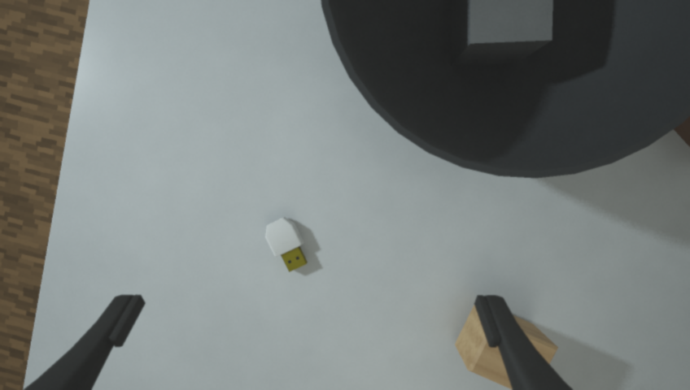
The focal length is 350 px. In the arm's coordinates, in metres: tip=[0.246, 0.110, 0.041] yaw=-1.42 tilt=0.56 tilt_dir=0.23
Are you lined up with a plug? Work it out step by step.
Plug: pixel (286, 243)
Going straight down, the gripper lands at: (337, 229)
Error right in the image ~ -0.029 m
Error up in the image ~ -0.008 m
Image right, in the arm's axes = (cos(yaw), sin(yaw)) = (cos(-1.42), sin(-1.42)) = (0.150, -0.989)
Image up, in the arm's axes = (-sin(yaw), cos(yaw)) = (0.989, 0.150)
Move = error right * image right + error up * image up = -0.029 * (0.150, -0.989) + (-0.008) * (0.989, 0.150) = (-0.012, 0.027) m
New position = tip + move = (0.246, 0.110) + (-0.012, 0.027) = (0.234, 0.137) m
Distance to move = sqrt((-0.012)**2 + 0.027**2) = 0.030 m
Lined up (within 0.02 m)? 0.030 >= 0.02, so no
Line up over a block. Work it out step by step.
Block: pixel (491, 357)
Going straight down, the gripper lands at: (337, 229)
Error right in the image ~ 0.084 m
Error up in the image ~ -0.062 m
Image right, in the arm's axes = (cos(yaw), sin(yaw)) = (cos(-1.42), sin(-1.42)) = (0.150, -0.989)
Image up, in the arm's axes = (-sin(yaw), cos(yaw)) = (0.989, 0.150)
Move = error right * image right + error up * image up = 0.084 * (0.150, -0.989) + (-0.062) * (0.989, 0.150) = (-0.049, -0.092) m
New position = tip + move = (0.246, 0.110) + (-0.049, -0.092) = (0.197, 0.018) m
Distance to move = sqrt((-0.049)**2 + (-0.092)**2) = 0.104 m
Lined up already (within 0.02 m)? 0.104 >= 0.02, so no
